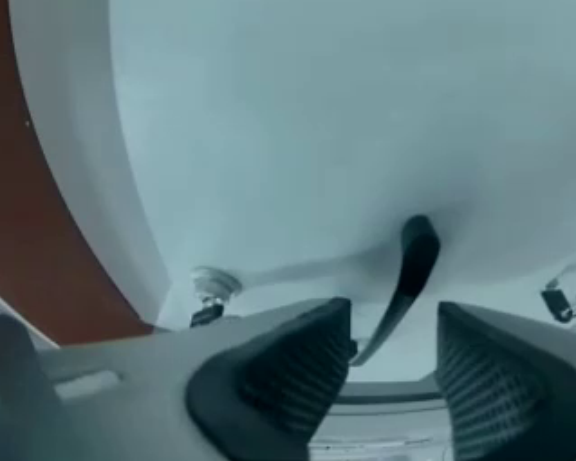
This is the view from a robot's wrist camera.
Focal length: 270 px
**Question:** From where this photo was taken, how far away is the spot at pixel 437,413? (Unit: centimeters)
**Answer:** 39.0 centimeters

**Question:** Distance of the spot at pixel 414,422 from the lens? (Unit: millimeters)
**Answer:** 383 millimeters

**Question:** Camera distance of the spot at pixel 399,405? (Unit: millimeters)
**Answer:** 405 millimeters

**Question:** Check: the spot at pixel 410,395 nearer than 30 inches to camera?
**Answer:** Yes

